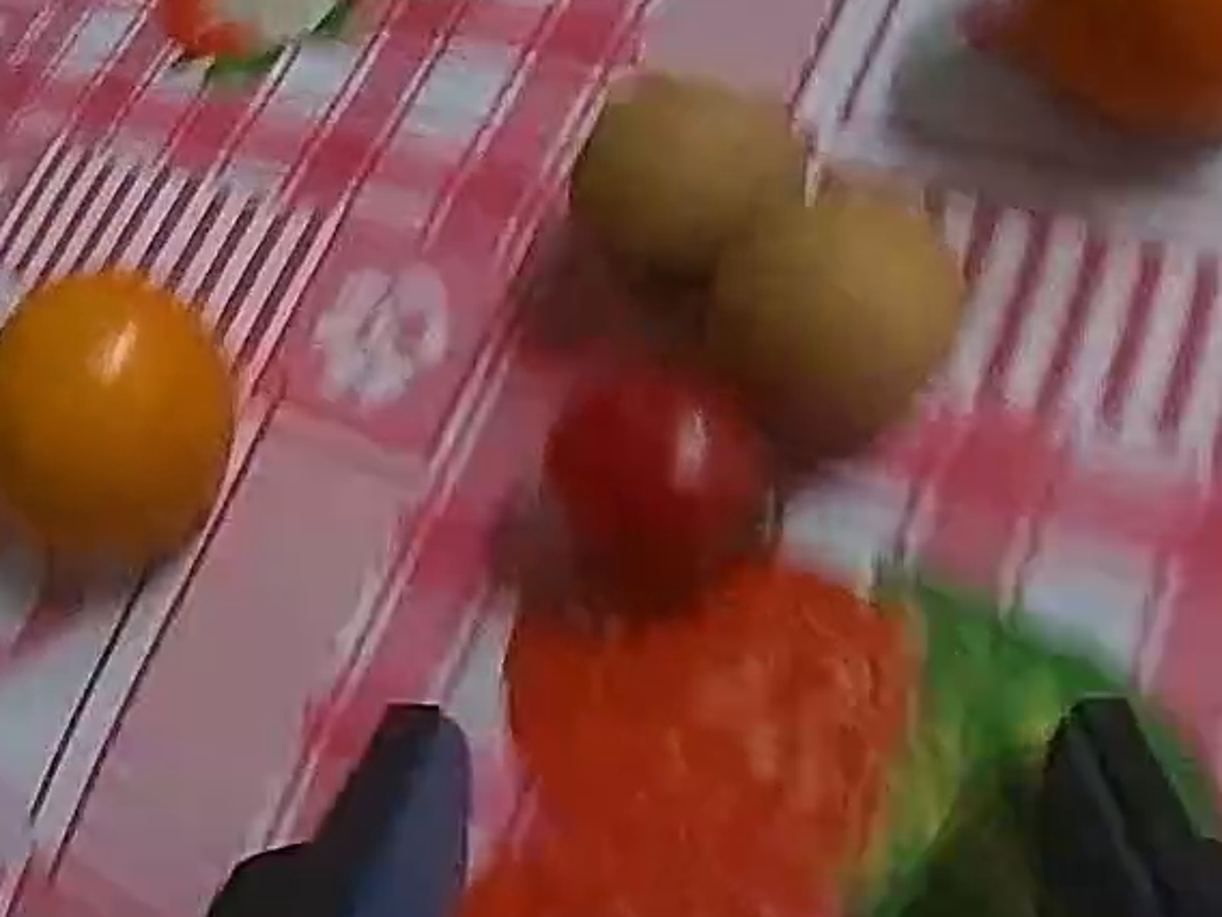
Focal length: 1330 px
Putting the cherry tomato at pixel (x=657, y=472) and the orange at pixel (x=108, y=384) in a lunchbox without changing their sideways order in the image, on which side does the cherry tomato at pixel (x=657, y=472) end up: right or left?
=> right
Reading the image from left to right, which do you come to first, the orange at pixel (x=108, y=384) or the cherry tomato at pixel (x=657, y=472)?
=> the orange
